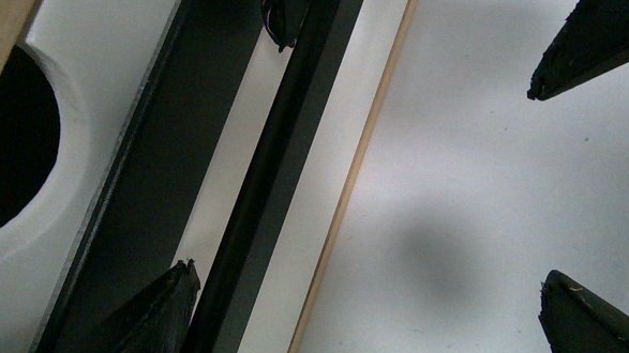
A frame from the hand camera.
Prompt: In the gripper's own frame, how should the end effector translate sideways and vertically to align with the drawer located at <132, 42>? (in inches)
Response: Left by 1.9in / up by 1.9in.

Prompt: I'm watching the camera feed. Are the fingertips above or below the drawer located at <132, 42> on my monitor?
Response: Below.

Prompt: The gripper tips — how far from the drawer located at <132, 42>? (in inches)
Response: 2.8in.

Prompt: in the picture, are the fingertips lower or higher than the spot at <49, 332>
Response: Higher.

